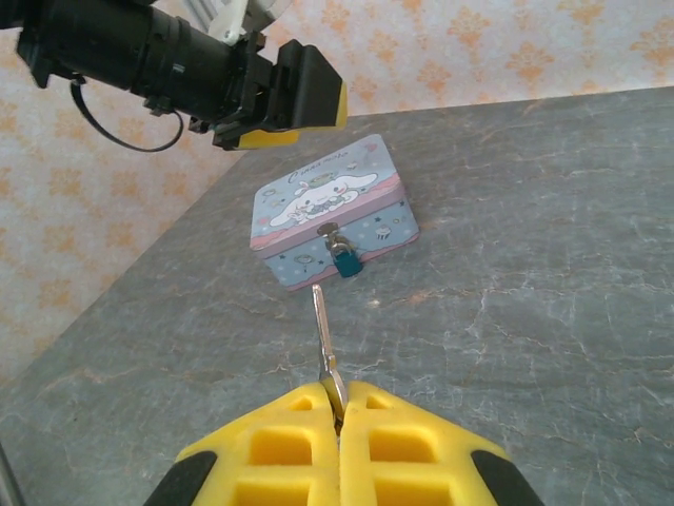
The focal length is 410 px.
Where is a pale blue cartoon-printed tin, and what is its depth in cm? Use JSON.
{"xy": [352, 189], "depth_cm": 43.4}
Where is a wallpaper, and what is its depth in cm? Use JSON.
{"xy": [85, 202], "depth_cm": 70.4}
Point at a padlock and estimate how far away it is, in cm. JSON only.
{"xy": [348, 263], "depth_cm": 44.4}
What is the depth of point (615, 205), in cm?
37.1
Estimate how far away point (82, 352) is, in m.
0.58
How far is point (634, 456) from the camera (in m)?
0.24
